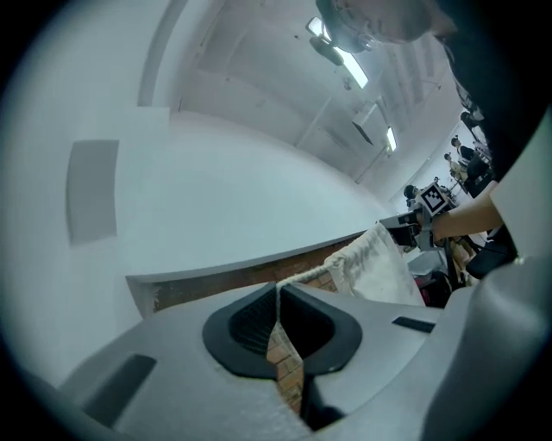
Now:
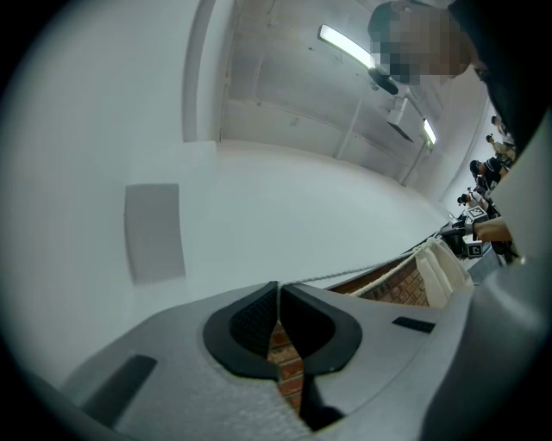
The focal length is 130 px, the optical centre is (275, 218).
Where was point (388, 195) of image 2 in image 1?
[339, 188]
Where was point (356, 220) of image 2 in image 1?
[301, 202]
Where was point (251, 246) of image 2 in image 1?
[187, 214]
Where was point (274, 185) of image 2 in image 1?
[224, 160]
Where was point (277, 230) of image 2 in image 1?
[217, 201]
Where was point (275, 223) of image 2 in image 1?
[217, 194]
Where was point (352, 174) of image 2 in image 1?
[308, 163]
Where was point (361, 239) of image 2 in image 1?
[303, 219]
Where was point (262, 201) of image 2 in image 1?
[208, 172]
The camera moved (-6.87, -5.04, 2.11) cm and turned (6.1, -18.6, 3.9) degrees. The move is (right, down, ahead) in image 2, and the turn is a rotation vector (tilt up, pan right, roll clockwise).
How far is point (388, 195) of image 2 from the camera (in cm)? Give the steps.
In image 1: (339, 188)
Lens distortion: too large to triangulate
Depth by eye ≈ 127.1 cm
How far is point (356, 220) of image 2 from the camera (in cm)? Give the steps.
In image 1: (301, 202)
Lens distortion: too large to triangulate
Depth by eye ≈ 69.8 cm
